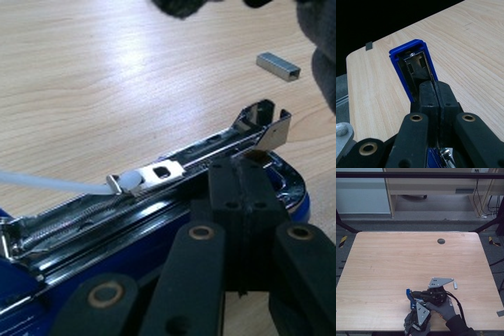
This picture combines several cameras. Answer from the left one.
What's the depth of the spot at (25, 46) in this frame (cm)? 27.9 centimeters
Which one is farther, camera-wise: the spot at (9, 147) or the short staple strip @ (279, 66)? the short staple strip @ (279, 66)
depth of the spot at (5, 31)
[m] 0.309 meters
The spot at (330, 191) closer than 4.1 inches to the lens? no
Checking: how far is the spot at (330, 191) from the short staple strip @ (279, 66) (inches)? 4.9 inches
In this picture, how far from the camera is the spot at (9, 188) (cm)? 14.9 centimeters
